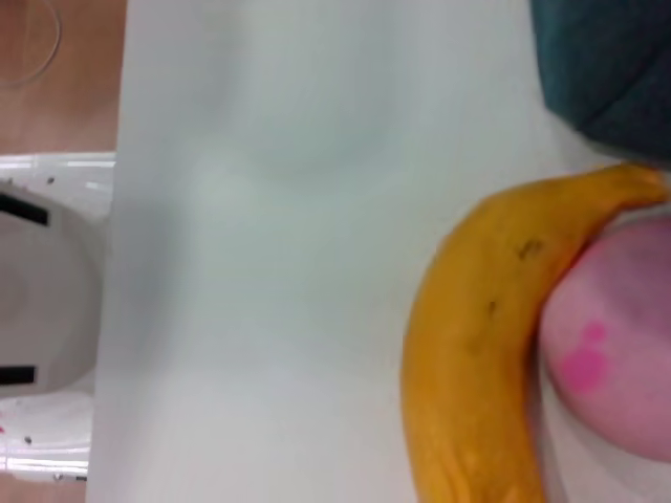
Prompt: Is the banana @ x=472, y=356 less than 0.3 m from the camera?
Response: Yes.

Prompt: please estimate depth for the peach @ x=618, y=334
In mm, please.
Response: 166 mm.

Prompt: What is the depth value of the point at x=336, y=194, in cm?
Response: 22.4 cm.

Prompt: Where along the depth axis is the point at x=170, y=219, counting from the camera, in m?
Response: 0.231 m.

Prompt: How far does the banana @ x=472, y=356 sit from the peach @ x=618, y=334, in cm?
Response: 3.8 cm.

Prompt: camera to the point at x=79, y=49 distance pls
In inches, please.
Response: 44.2 in.

